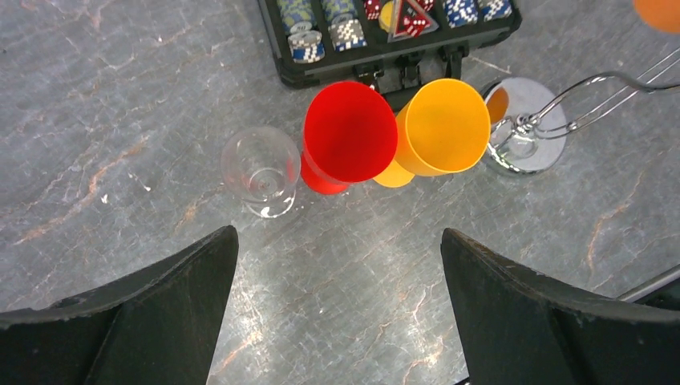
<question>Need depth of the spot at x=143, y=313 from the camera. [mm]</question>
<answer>Depth: 78 millimetres.</answer>
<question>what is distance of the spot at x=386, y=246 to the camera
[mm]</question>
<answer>It's 453 millimetres away.</answer>
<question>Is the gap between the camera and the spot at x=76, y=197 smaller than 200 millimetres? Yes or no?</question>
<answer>no</answer>
